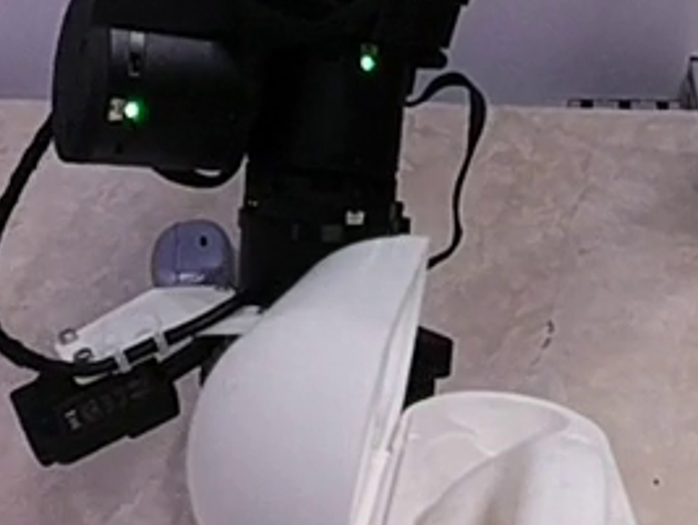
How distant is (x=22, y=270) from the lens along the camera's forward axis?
0.57 meters

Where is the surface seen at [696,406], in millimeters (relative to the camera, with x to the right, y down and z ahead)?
(162, 71, 413)

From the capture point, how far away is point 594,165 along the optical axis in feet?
1.94

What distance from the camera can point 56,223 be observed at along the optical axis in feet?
2.01

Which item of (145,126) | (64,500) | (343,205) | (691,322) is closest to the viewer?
(145,126)

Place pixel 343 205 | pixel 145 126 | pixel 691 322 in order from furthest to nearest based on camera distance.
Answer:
1. pixel 691 322
2. pixel 343 205
3. pixel 145 126

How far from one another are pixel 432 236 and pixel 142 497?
0.774 ft

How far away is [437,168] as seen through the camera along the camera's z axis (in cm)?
61.0

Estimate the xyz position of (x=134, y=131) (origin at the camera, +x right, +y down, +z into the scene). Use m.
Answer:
(-0.067, -0.039, 0.281)

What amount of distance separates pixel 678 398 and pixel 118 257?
342 millimetres

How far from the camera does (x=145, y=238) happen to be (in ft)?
1.91

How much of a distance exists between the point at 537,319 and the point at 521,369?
3.8 cm

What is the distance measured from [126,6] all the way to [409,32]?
0.09 metres

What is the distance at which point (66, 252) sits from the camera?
1.908 ft

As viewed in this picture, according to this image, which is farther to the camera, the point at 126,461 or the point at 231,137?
the point at 126,461

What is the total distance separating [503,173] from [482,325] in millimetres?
150

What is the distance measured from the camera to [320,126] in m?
0.30

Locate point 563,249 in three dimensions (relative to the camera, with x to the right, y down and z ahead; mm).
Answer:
(124, -7, 526)

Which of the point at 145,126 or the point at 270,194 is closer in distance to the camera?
the point at 145,126

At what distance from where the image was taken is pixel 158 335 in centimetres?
30.0

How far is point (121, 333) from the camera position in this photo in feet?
0.99

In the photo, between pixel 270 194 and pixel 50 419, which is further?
pixel 270 194
